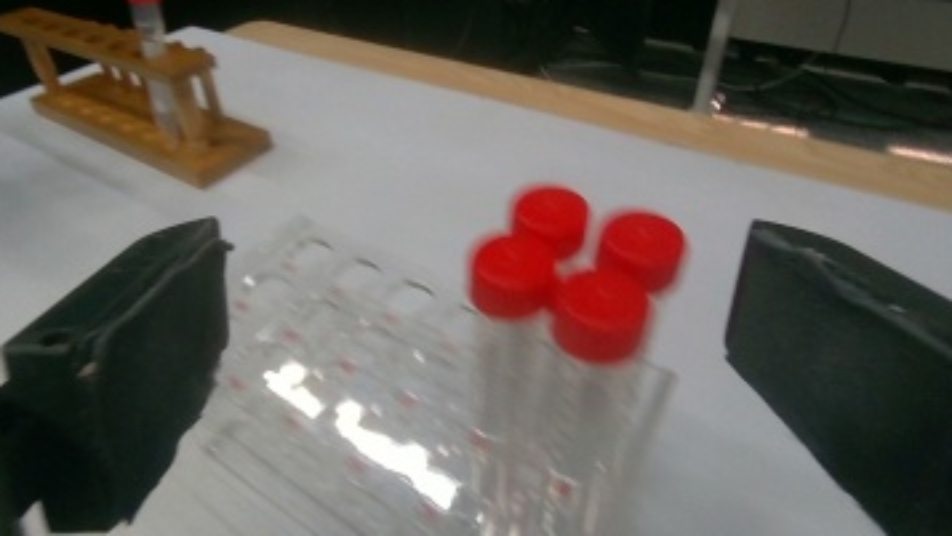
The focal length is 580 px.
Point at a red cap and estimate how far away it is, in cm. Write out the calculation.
Pixel: (601, 297)
Edges: (557, 312), (647, 321)
Apparent span = √((647 - 557)² + (321 - 312)²) = 90 px
Physical span ≈ 1.8 cm
Depth = focal length × physical span / apparent span = 580 × 1.8 / 90 = 11.6 cm
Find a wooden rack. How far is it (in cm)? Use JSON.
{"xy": [100, 102], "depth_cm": 49.1}
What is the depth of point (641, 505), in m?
0.211
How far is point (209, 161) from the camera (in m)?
0.400
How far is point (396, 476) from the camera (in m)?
0.154
